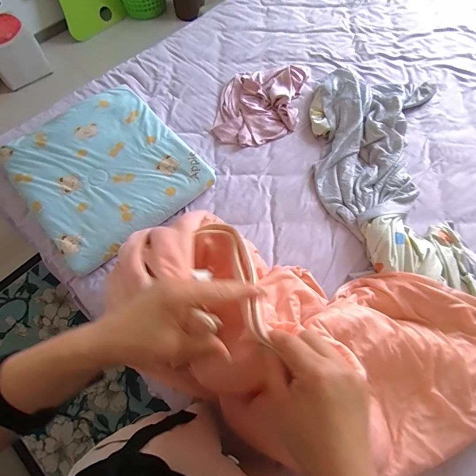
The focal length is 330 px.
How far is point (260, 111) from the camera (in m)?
1.122
